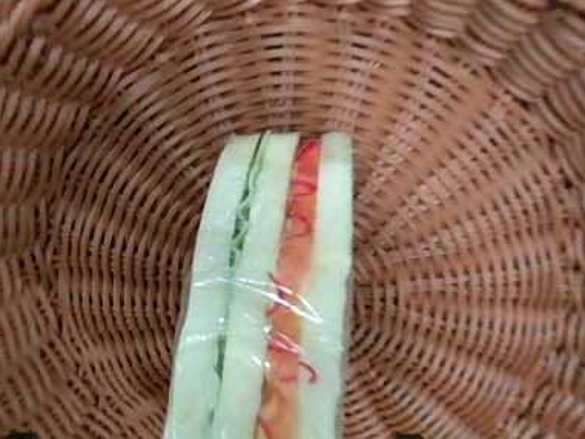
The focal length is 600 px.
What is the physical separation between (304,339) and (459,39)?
0.405 feet

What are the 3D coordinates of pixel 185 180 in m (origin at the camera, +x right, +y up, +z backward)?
(-0.043, 0.015, -0.237)

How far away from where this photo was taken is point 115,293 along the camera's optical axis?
0.251 metres

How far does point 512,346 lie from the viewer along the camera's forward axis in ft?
0.808

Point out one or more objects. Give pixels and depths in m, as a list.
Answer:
- sandwich (261, 382): 0.166 m

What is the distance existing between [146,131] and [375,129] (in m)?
0.089

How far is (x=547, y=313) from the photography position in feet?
0.803

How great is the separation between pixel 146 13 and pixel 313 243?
0.101 meters

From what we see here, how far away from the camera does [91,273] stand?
0.254m

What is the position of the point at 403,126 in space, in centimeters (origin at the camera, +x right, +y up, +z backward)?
(4.1, 3.5, -22.9)

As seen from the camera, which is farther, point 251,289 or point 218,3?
point 218,3

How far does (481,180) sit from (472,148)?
0.042ft

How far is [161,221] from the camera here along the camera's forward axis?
0.243m

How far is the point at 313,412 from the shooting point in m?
0.165

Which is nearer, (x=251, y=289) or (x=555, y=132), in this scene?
(x=251, y=289)

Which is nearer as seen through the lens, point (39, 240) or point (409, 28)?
point (409, 28)

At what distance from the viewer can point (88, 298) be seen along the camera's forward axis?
254mm

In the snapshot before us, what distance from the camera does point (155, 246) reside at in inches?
9.59
